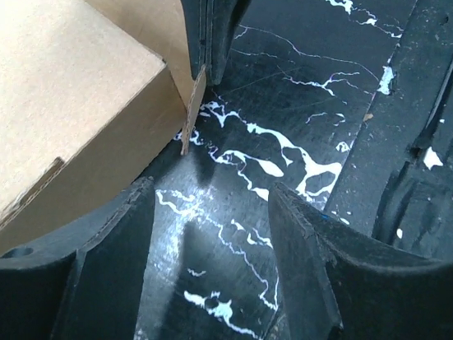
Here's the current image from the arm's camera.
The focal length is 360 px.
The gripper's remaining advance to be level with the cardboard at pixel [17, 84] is 45 mm.
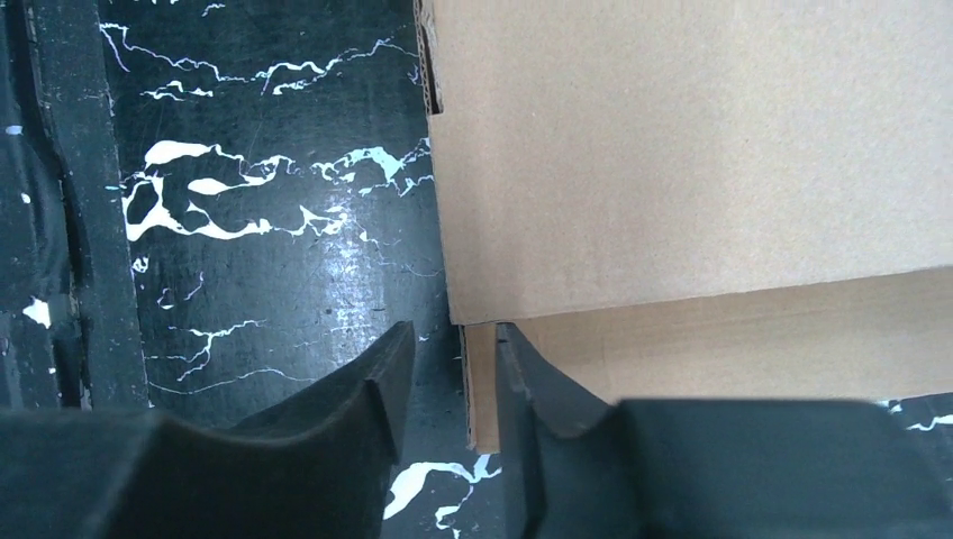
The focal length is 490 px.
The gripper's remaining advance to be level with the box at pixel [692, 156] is 30 mm.
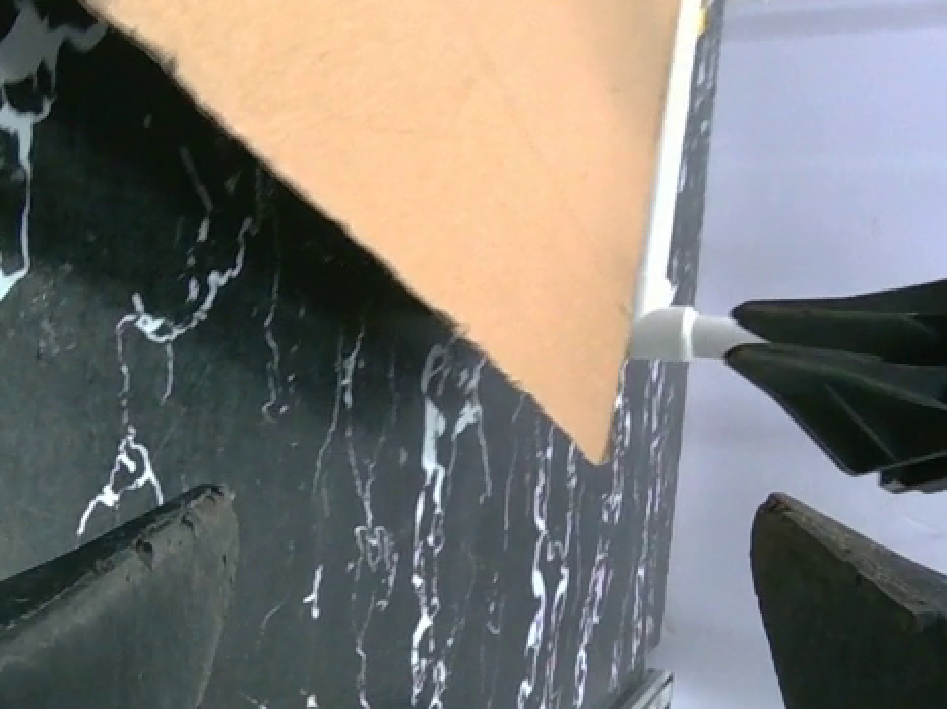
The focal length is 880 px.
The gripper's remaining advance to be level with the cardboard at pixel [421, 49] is 81 mm.
